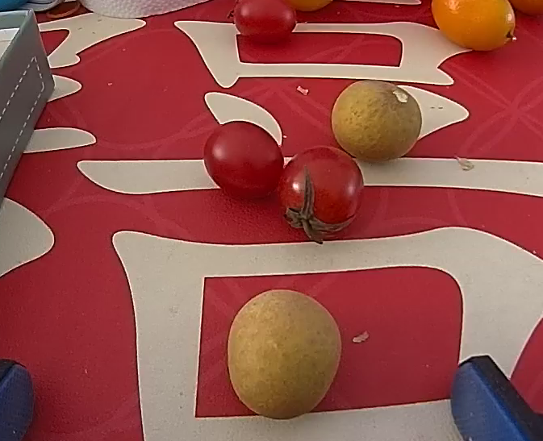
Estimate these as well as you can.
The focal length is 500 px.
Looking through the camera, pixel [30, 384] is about 10.6 centimetres away.
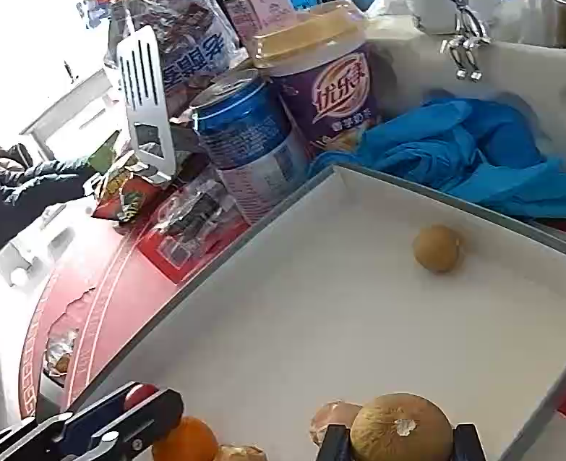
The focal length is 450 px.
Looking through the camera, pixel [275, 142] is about 30.6 centimetres away.
